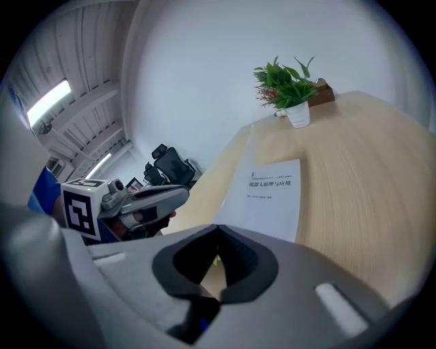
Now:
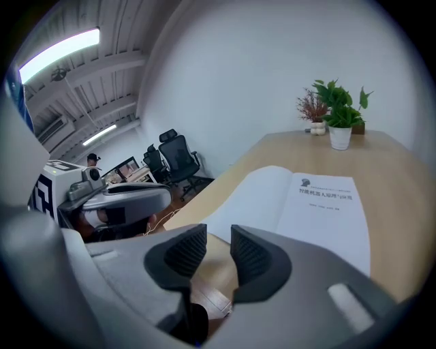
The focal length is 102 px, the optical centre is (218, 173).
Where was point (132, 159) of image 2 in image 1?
[134, 179]
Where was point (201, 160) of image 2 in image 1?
[195, 165]
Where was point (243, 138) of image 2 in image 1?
[223, 136]
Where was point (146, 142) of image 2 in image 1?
[143, 160]
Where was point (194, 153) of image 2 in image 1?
[187, 161]
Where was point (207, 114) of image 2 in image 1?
[186, 123]
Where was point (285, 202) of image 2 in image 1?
[228, 197]
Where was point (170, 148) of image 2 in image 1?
[165, 162]
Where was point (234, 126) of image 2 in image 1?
[212, 128]
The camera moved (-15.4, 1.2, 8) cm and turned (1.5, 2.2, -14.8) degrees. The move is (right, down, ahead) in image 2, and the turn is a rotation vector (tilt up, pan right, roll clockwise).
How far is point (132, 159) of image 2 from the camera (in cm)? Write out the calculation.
Match in image 1: (134, 179)
Lens distortion: too large to triangulate
Depth ≈ 357.0 cm
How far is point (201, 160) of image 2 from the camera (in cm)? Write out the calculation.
Match in image 1: (195, 165)
Lens distortion: small
With the camera's turn undone = (195, 165) rotated by (-1.5, -2.2, 14.8) degrees = (193, 161)
Shift in x = 193 - 201 = -8 px, too small to triangulate
Depth ≈ 186.0 cm
